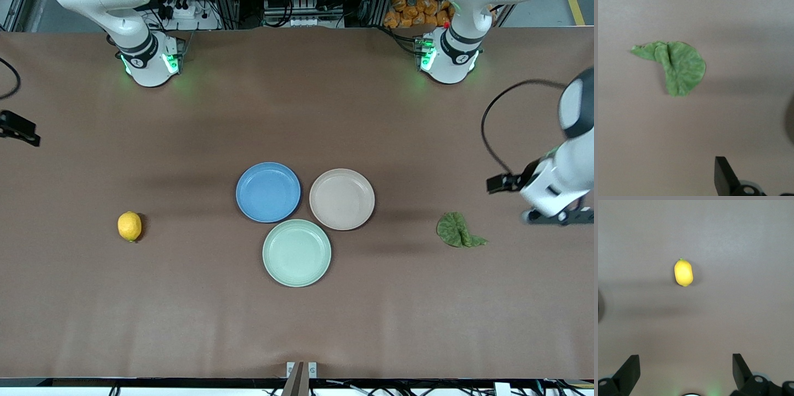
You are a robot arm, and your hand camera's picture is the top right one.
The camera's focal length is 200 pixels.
the lettuce seen at 680,67 relative to the jaws, all three axes please
0.033 m right, 0.086 m up and 0.238 m forward, gripper frame.
